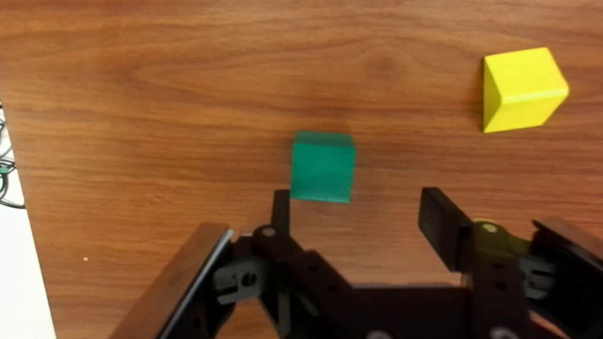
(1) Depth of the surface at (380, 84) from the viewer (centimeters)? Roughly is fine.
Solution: Estimated at 19 cm.
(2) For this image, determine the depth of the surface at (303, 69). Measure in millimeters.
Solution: 190 mm or so.
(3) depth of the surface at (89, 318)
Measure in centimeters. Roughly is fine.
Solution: That's 25 cm.
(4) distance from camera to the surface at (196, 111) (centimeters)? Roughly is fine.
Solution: Somewhere near 20 cm.
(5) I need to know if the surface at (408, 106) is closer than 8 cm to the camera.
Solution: No
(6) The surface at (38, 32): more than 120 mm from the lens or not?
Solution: Yes
